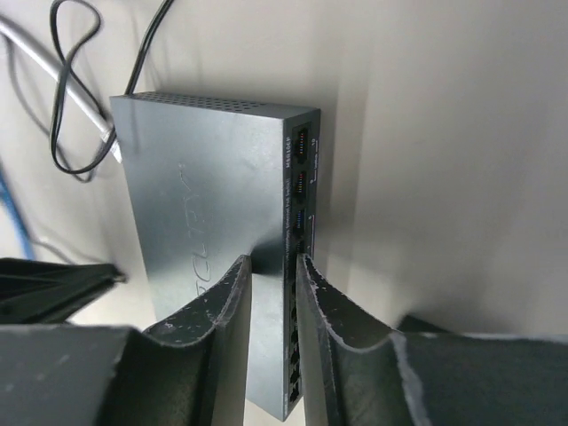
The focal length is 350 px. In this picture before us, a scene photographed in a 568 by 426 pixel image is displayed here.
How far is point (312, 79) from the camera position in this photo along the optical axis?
0.421 ft

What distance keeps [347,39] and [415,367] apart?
0.368 ft

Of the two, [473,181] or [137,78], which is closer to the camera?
[473,181]

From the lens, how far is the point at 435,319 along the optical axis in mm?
137

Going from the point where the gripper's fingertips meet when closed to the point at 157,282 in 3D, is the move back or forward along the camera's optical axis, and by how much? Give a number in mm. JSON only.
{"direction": "forward", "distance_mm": 49}

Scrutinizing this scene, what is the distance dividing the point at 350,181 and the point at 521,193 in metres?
0.056

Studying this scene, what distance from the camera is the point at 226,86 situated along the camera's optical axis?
0.153 meters

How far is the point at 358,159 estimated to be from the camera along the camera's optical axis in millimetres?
130

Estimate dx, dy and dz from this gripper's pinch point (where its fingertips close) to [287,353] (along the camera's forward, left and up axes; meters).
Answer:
(0.003, -0.005, -0.040)

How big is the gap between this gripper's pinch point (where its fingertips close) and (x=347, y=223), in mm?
35

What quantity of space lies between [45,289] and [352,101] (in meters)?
0.246

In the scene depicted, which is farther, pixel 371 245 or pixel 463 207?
pixel 371 245

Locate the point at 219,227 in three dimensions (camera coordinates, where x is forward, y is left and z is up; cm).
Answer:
(14.3, 2.6, -0.5)

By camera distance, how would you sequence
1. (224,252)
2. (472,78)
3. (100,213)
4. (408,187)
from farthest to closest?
(100,213) → (224,252) → (408,187) → (472,78)

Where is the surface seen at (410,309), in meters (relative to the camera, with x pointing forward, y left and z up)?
(0.142, -0.052, -0.038)

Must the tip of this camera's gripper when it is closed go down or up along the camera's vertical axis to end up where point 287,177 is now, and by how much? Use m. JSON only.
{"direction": "up", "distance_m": 0.033}

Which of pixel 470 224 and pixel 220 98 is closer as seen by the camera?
pixel 470 224

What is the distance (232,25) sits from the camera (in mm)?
139

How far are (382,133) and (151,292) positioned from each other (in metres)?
0.161

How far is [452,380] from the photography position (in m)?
0.031

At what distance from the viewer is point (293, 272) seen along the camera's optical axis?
13.7 centimetres

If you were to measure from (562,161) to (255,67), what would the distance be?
110mm

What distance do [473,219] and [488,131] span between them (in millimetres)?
29

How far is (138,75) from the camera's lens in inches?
7.20

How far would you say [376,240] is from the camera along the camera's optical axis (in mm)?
139

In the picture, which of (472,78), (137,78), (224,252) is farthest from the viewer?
(137,78)

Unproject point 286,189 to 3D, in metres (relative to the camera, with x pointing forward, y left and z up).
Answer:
(0.118, -0.001, 0.009)
